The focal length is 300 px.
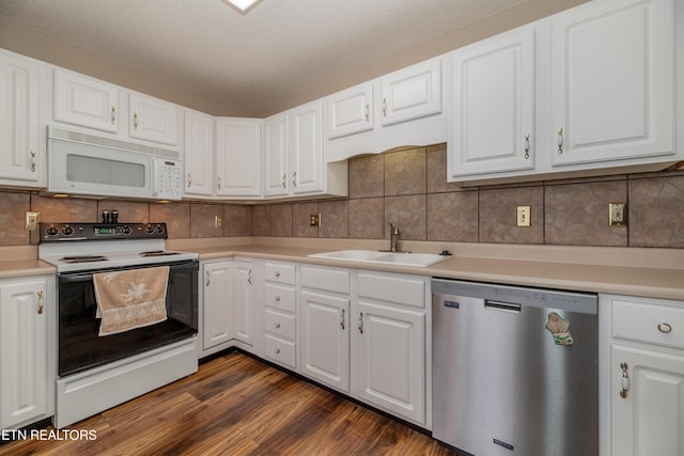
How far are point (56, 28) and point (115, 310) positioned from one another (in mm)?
1912

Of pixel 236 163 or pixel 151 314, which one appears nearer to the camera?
pixel 151 314

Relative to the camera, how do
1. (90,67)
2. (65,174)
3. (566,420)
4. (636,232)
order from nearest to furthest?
1. (566,420)
2. (636,232)
3. (65,174)
4. (90,67)

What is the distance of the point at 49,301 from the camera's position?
5.31 ft

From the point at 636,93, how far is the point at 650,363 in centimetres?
107

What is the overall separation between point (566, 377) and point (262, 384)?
5.78 feet

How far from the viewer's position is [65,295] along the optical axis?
5.37 ft

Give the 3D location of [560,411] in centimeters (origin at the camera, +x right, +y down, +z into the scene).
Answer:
(87, 73, 118)

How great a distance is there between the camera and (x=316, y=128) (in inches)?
93.4

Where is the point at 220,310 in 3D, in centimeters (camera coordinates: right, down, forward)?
(-99, 67, 244)

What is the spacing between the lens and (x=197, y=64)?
2.42m

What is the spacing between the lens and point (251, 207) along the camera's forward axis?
134 inches

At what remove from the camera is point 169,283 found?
2.08 metres

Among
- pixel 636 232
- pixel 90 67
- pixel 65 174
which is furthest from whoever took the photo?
pixel 90 67

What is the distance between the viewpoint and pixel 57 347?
1629 millimetres

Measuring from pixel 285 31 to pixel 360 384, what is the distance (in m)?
2.34

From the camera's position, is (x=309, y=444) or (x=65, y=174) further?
(x=65, y=174)

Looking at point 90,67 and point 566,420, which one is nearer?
point 566,420

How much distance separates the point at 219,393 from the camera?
77.2 inches

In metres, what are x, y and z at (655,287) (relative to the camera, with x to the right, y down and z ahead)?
(1.08, 0.21, 1.03)

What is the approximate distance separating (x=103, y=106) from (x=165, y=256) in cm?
111

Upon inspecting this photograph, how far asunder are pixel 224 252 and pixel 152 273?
1.92 feet

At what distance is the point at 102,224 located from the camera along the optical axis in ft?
7.27
